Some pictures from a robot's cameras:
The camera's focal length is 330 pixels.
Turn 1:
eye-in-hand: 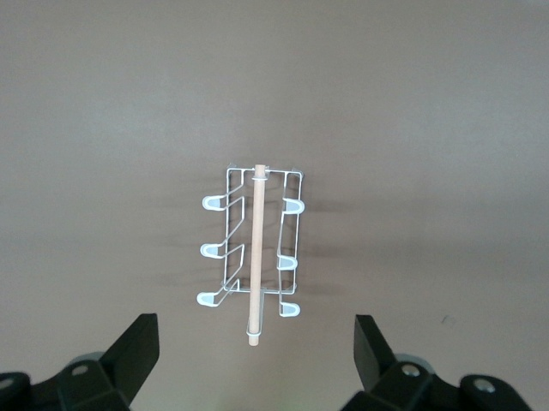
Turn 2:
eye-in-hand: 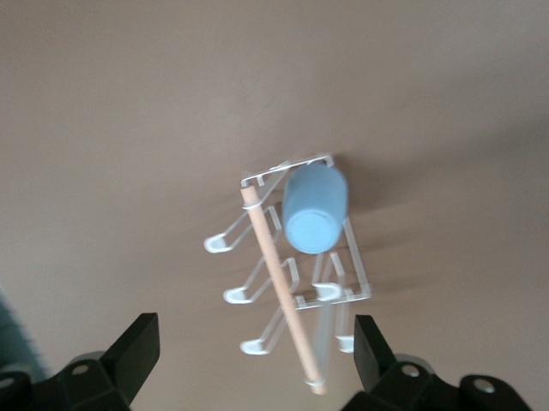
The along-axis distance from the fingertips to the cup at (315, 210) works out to 163 mm.
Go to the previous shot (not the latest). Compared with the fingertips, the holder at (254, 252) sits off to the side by 20 mm to the left.
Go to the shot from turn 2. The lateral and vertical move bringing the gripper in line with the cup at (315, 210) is 47 mm to the right and 47 mm up.
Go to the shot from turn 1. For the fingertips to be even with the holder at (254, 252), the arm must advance 276 mm.
